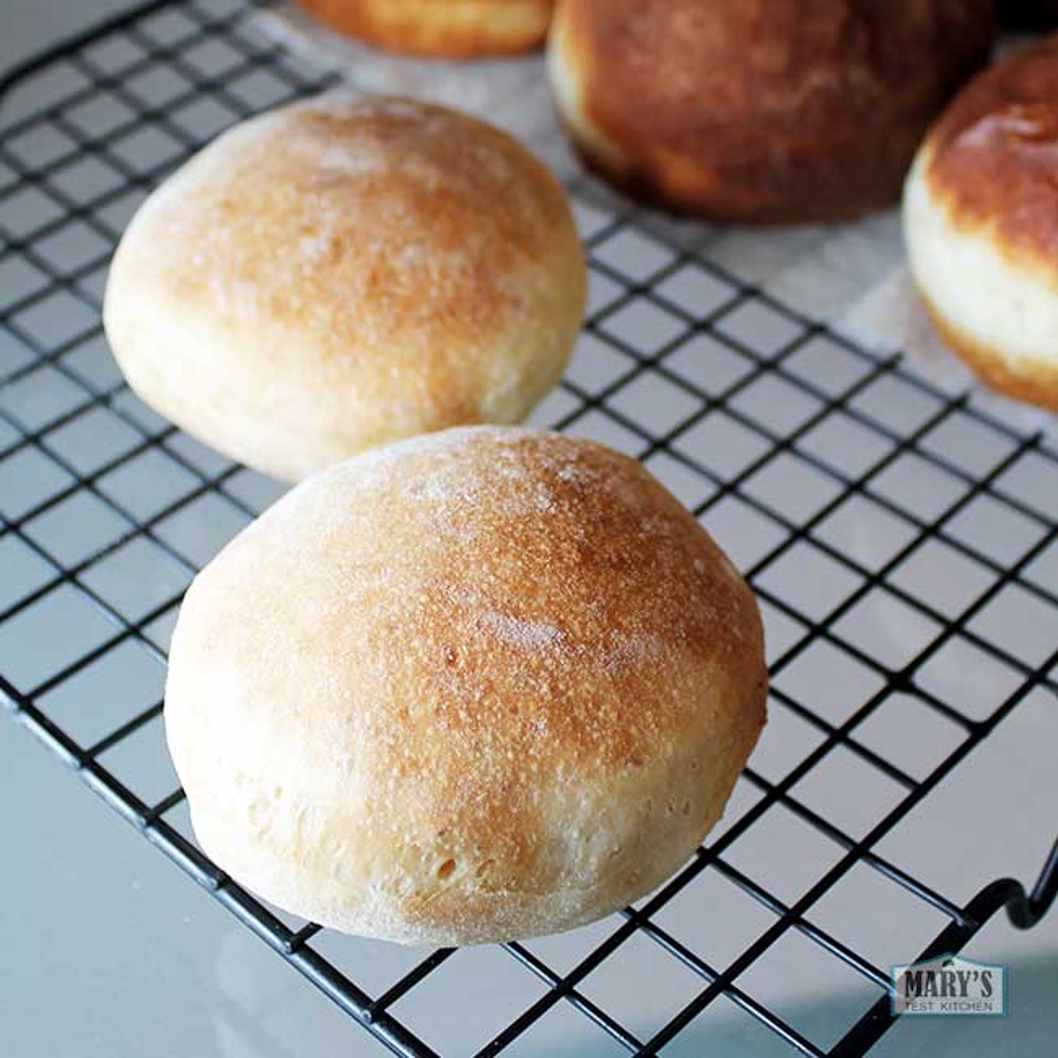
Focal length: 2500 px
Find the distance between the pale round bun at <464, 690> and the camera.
Looks like 36.9 centimeters.
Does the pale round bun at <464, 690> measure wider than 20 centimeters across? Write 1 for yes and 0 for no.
0
